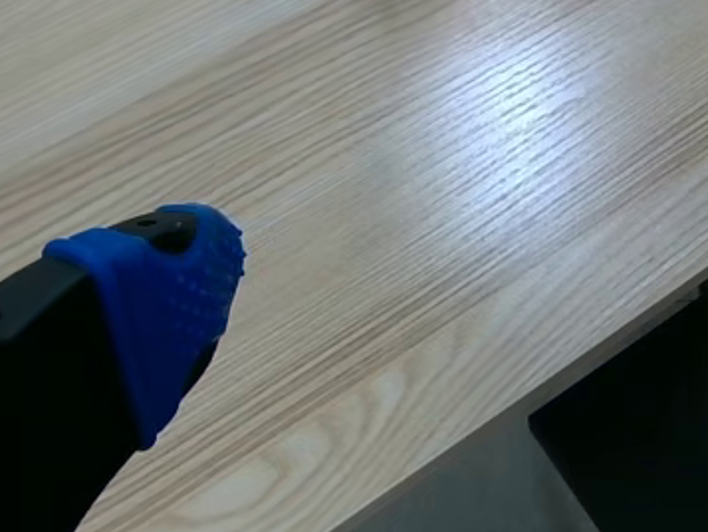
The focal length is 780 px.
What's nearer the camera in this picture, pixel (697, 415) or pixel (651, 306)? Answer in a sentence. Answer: I'd say pixel (651, 306).
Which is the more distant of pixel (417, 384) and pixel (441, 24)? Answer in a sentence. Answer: Pixel (441, 24) is further.
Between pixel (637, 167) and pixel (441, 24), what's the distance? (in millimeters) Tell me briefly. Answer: 110 mm or so.
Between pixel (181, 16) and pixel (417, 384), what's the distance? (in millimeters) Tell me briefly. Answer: About 210 mm.
